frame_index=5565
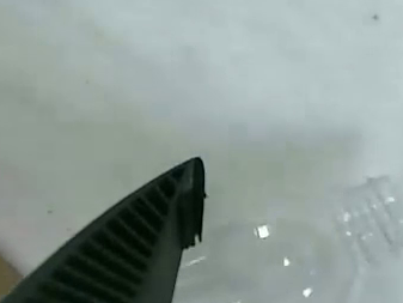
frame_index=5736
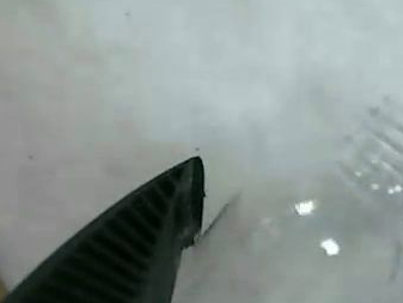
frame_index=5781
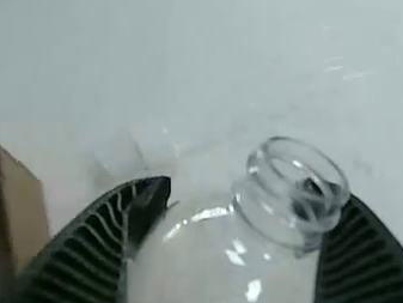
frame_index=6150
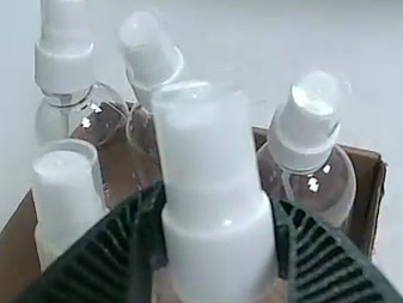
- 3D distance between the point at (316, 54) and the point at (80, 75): 23.7 cm
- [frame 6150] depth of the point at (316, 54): 39.9 cm
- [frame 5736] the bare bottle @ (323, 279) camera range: 14.3 cm
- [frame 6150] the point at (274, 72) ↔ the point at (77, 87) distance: 21.0 cm
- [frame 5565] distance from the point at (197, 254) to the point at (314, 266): 3.8 cm
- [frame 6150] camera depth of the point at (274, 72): 39.1 cm
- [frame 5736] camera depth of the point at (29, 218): 15.9 cm
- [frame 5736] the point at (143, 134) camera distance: 14.9 cm
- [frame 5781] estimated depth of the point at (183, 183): 30.6 cm
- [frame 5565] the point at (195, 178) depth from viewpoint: 13.1 cm
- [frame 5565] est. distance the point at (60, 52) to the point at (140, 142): 3.5 cm
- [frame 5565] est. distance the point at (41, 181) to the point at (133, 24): 5.9 cm
